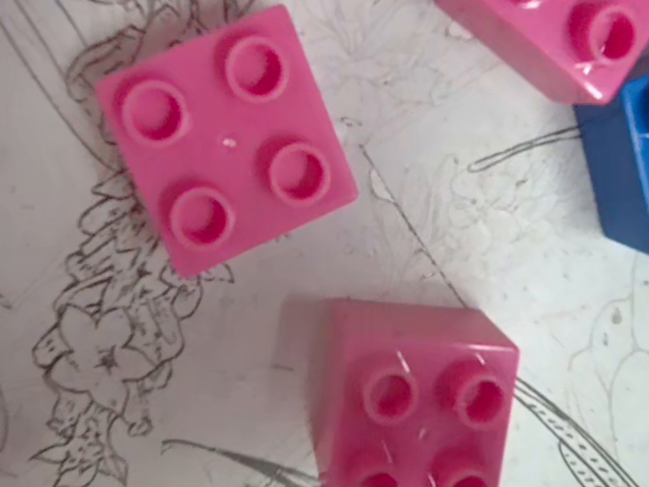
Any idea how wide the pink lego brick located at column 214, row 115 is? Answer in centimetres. 3.2 centimetres
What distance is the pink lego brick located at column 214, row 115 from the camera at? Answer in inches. It's roughly 4.0 inches from the lens.
